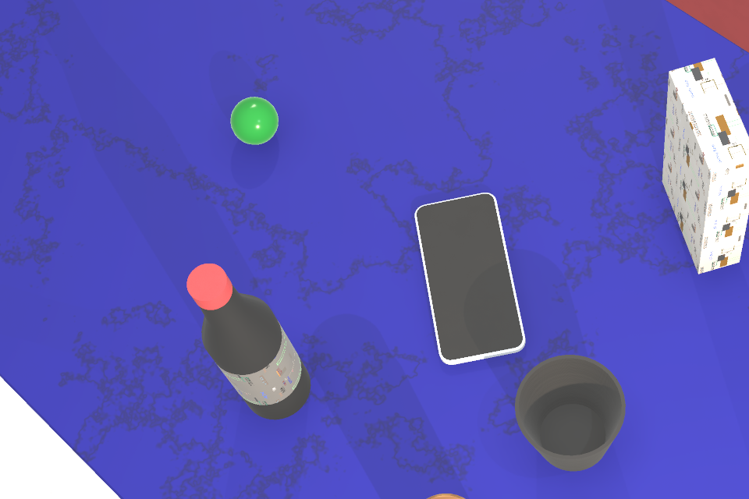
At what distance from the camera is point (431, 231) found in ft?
4.052

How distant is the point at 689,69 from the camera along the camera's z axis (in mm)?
1061

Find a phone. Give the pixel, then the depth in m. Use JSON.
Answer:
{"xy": [469, 279], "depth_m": 1.209}

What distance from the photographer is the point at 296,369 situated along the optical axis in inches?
45.13

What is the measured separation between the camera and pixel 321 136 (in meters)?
1.305

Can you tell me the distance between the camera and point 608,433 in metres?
1.122

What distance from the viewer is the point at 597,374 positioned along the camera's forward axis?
1094 mm

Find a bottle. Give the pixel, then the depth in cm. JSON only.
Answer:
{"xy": [249, 345], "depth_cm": 105.7}

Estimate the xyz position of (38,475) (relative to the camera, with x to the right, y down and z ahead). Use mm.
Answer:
(-537, 362, 2193)

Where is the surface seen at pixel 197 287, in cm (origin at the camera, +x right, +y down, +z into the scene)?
(-12.9, 2.7, 99.7)

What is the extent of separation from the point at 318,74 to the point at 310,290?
0.751ft

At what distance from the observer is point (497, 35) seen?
4.337 ft

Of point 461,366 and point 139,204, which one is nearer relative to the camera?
point 461,366

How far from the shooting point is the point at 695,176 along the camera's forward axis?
42.47 inches

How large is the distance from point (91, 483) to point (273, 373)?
116.0 centimetres

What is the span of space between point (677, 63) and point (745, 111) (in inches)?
3.13

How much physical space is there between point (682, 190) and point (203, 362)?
1.456 ft

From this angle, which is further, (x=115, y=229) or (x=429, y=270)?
(x=115, y=229)
